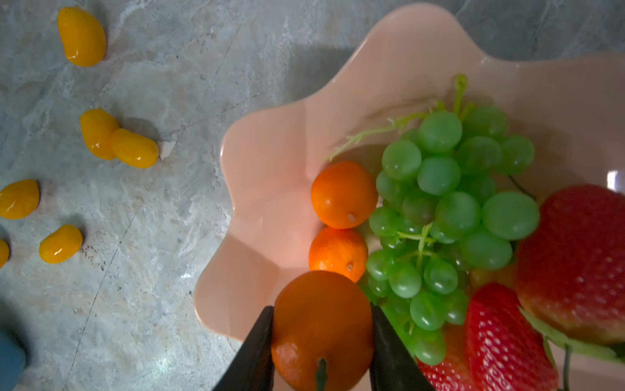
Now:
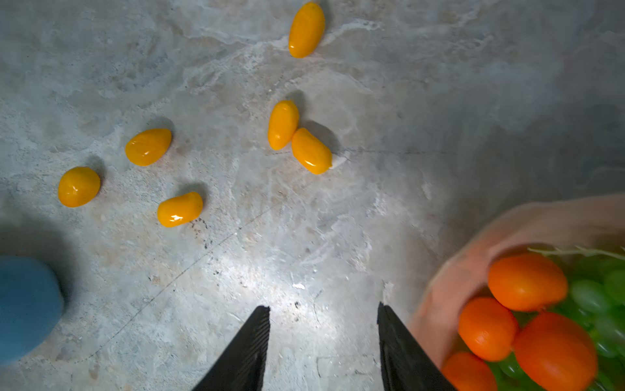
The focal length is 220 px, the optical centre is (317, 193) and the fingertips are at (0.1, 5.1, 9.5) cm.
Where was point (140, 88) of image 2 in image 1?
[1, 152]
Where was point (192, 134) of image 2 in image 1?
[52, 174]
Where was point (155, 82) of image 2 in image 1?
[8, 142]
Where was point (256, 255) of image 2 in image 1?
[142, 261]
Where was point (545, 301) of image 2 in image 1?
[350, 208]
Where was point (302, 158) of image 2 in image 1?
[125, 158]
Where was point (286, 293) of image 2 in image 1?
[179, 286]
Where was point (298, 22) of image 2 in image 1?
[62, 32]
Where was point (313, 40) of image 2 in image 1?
[91, 42]
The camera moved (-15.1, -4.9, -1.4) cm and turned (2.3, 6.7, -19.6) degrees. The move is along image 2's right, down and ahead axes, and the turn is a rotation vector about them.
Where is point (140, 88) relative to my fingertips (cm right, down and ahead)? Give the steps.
Match in image 1: (1, 152)
Lens distortion: small
With the camera's turn undone = (1, 152) rotated by (-2.3, -6.7, 19.6) degrees = (-47, 27)
Shift in x = -47 − 140 = -187 px
Pixels from centre = -47 − 317 = -364 px
Depth = (focal length × move right − pixels from centre × move ahead) ÷ shift = (220 × (-15.1) − (-364) × (-1.4)) ÷ (-187) = (-3322 − 509.6) ÷ (-187) = -3831.6 ÷ (-187) = 20.5 cm
Right of the camera ≈ -16.6 cm
Down from the camera ≈ -9.1 cm
Offset = (right, down, depth) − fingertips = (-16.6, -9.1, 20.5) − (0.1, 5.1, 9.5) = (-16.7, -14.2, 11.0) cm
If I closed now, would that point be between the fingertips? no
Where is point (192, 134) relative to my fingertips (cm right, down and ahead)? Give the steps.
Match in image 1: (52, 174)
Lens distortion: small
With the camera's turn undone = (52, 174) rotated by (-2.3, -6.7, 19.6) degrees = (8, 74)
Shift in x = 8 − 192 = -184 px
Pixels from centre = 8 − 317 = -309 px
Depth = (focal length × move right − pixels from centre × move ahead) ÷ shift = (220 × (-15.1) − (-309) × (-1.4)) ÷ (-184) = (-3322 − 432.6) ÷ (-184) = -3754.6 ÷ (-184) = 20.4 cm
Right of the camera ≈ -11.6 cm
Down from the camera ≈ -5.1 cm
Offset = (right, down, depth) − fingertips = (-11.6, -5.1, 20.4) − (0.1, 5.1, 9.5) = (-11.7, -10.2, 10.9) cm
If I closed now, would that point be between the fingertips? no
